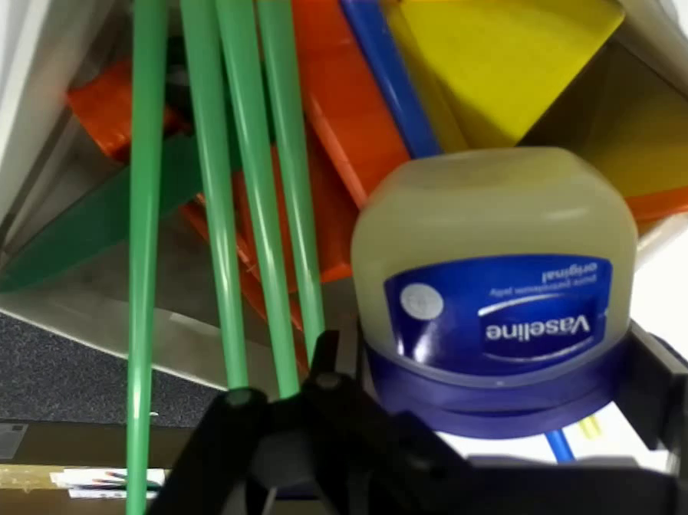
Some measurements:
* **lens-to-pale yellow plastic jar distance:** 12 centimeters
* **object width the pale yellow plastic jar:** 7 centimeters
